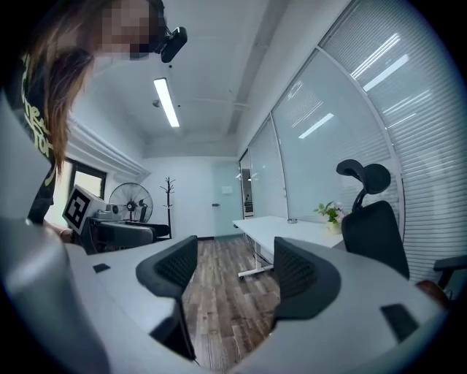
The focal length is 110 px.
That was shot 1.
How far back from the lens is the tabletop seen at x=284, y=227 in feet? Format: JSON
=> {"result_ft": 2.9}
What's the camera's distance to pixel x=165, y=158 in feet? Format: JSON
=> {"result_ft": 9.7}
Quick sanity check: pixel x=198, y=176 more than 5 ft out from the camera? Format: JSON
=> {"result": true}
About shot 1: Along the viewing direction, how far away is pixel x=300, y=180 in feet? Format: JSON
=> {"result_ft": 3.4}
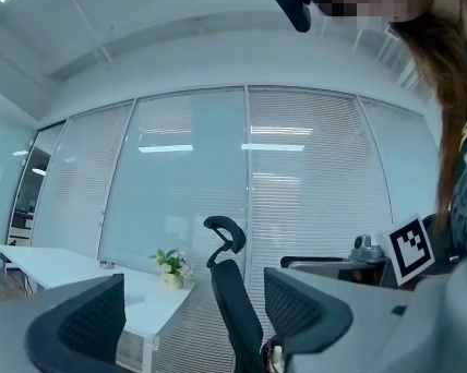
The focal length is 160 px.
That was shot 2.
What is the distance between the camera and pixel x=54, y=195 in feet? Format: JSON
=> {"result_ft": 3.4}
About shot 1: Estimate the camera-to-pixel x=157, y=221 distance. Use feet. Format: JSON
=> {"result_ft": 8.4}
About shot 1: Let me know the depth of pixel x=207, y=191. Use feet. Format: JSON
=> {"result_ft": 9.8}
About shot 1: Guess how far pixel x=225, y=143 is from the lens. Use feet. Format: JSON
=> {"result_ft": 11.2}
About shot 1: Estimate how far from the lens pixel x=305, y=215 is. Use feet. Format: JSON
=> {"result_ft": 3.2}
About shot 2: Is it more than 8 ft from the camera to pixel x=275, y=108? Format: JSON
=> {"result": false}
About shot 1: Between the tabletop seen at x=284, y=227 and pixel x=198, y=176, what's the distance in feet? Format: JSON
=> {"result_ft": 8.7}
